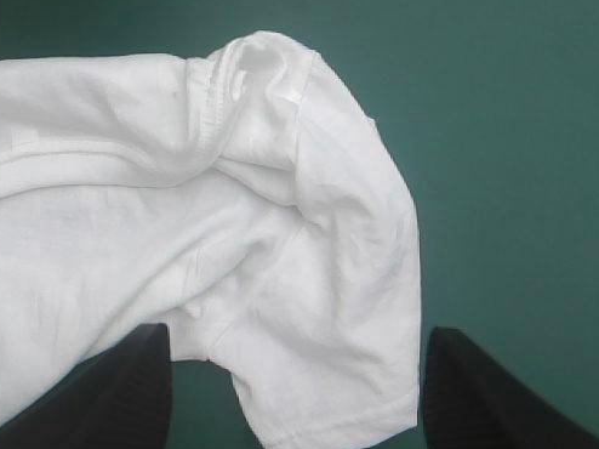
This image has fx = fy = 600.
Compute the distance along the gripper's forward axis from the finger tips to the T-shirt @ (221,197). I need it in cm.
Something like 19.5 cm.
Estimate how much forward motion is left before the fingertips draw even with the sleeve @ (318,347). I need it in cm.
About 16.1 cm along the axis.
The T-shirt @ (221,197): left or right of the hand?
That's left.
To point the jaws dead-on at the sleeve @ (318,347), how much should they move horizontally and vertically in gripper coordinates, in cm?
The sideways and vertical offset from the gripper's axis to the sleeve @ (318,347) is 1.2 cm to the right and 10.2 cm down.
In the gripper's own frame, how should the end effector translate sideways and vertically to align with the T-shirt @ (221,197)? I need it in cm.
Aligning the claw with the T-shirt @ (221,197) in the gripper's own frame takes 3.9 cm to the left and 3.2 cm down.
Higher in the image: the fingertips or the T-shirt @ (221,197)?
In the image, the T-shirt @ (221,197) appears higher than the fingertips.
